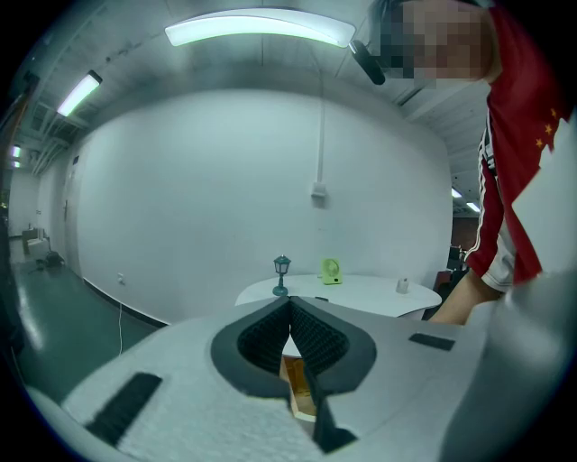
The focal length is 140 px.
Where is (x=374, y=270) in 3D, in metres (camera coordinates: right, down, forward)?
(0.722, 0.340, 1.014)

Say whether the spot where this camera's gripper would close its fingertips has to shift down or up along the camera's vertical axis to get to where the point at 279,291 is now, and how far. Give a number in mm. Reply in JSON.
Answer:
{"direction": "down", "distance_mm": 242}

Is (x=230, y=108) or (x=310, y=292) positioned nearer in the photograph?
(x=310, y=292)

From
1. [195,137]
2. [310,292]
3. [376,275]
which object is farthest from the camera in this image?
[376,275]

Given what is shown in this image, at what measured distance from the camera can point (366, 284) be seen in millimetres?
802

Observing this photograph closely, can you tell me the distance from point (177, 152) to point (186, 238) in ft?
2.177

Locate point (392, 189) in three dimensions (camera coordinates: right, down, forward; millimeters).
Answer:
(916, -355, 1007)

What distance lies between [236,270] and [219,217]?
0.380 metres

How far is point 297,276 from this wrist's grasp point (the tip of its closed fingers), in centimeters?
80.3

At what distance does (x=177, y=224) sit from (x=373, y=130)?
1.810 m

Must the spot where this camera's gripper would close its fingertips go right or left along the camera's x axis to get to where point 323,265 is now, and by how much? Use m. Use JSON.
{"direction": "right", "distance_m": 0.213}

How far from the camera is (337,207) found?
37.50 inches

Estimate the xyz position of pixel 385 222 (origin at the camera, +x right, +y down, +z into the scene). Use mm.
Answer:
(814, -64, 1009)

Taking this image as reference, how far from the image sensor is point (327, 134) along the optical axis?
921mm

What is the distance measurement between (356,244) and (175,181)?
1.441 meters

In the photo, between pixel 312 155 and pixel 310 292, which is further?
pixel 312 155

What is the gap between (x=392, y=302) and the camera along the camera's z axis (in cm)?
56.7

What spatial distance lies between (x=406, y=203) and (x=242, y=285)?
157.1cm

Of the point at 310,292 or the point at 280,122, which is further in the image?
the point at 280,122

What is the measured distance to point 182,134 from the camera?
77.6cm

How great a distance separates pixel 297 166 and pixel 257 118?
0.506m

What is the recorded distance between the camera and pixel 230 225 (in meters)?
0.864

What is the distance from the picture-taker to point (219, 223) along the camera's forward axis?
0.853 meters

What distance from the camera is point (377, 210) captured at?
3.259 feet

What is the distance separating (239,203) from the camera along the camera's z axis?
0.868m

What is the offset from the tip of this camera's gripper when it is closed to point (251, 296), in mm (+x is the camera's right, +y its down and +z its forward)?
(-178, 252, 467)

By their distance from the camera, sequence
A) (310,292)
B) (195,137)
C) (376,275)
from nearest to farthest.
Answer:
(310,292) < (195,137) < (376,275)
